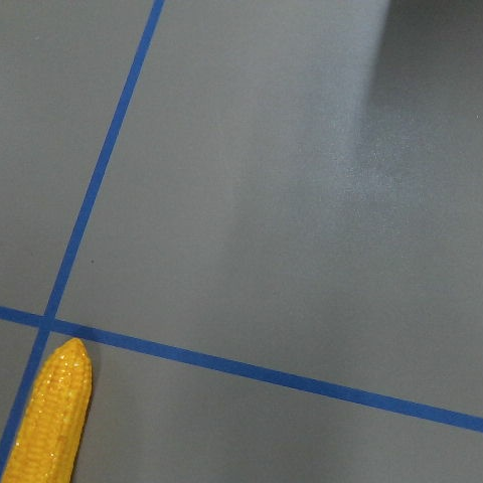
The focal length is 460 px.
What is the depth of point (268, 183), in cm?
39.5
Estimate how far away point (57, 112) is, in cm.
42.3
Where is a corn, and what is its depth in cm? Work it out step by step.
Position in the image: (45, 447)
Endpoints: (27, 406), (82, 424)
Size in pixels = sqrt((82 - 27)^2 + (424 - 406)^2) = 58 px
Real size: about 4.1 cm
Depth = focal length * real size / size in pixels = 460 * 4.1 / 58 = 32.5 cm
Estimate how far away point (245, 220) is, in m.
0.389
